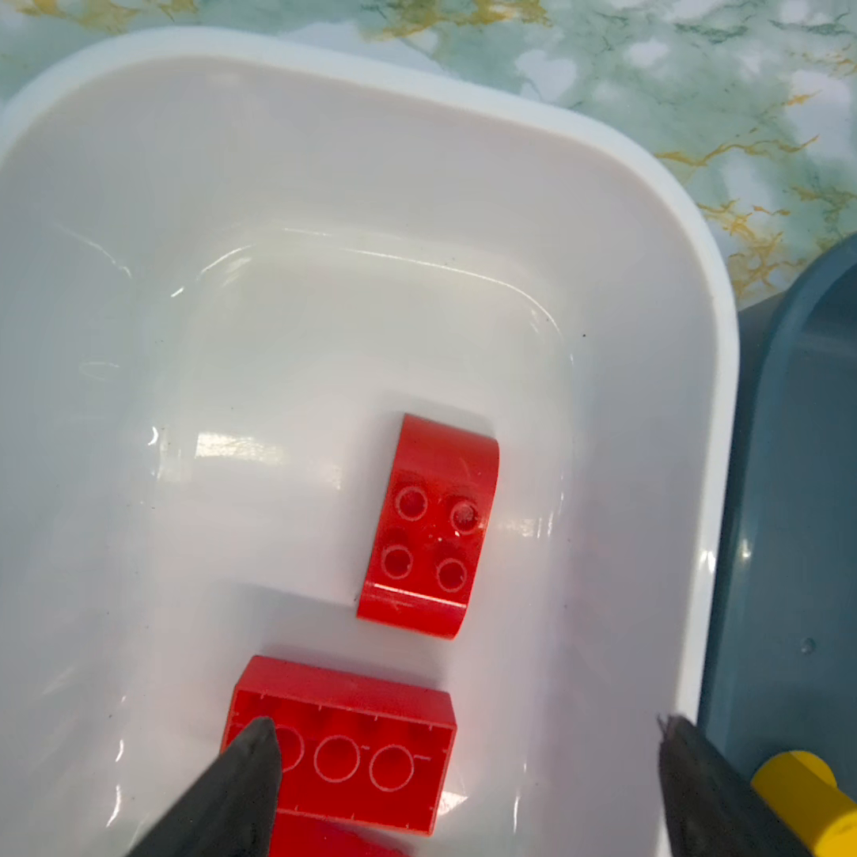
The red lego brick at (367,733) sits 6 in from the camera.
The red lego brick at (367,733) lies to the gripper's left.
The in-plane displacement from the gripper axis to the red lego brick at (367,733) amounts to 1 in to the left and 2 in down.
